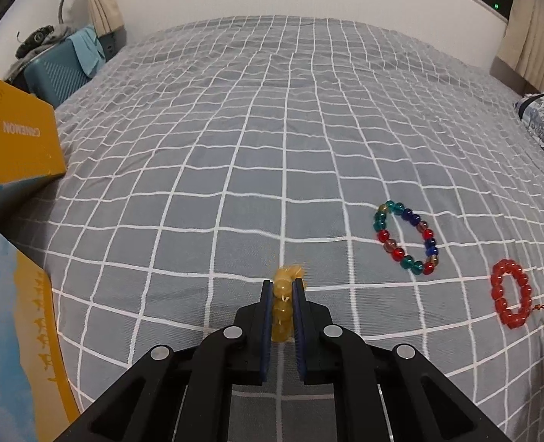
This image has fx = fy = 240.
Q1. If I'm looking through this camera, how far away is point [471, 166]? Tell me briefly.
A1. Depth: 24.4 centimetres.

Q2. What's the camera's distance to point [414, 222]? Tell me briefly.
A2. Around 17.9 centimetres.

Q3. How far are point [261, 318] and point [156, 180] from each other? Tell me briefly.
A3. Just about 18.6 centimetres.

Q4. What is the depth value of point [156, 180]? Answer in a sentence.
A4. It's about 21.1 centimetres away.

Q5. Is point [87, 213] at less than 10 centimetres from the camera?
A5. no

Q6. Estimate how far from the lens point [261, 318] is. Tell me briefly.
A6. Close to 8.3 centimetres.

